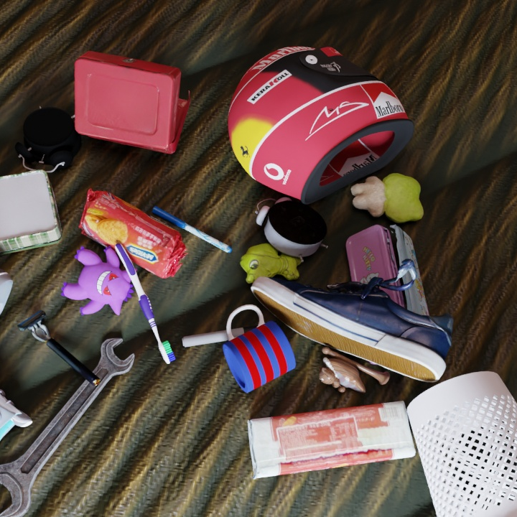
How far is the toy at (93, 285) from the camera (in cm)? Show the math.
Edges: (61, 290), (133, 290)
Real size ≈ 10.3 cm
Size in the image = 133 − 61 = 72 px
Focal length ≈ 660 px
Distance from the camera = focal length × real size ÷ size in the image = 660 × 10.3 ÷ 72 = 94.4 cm
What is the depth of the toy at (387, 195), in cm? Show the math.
Edges: (350, 190), (420, 190)
Real size ≈ 11.6 cm
Size in the image = 420 − 350 = 70 px
Distance from the camera = focal length × real size ÷ size in the image = 660 × 11.6 ÷ 70 = 109.4 cm
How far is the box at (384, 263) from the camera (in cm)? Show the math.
Edges: (395, 224), (395, 302)
Real size ≈ 11.9 cm
Size in the image = 302 − 224 = 78 px
Distance from the camera = focal length × real size ÷ size in the image = 660 × 11.9 ÷ 78 = 100.7 cm
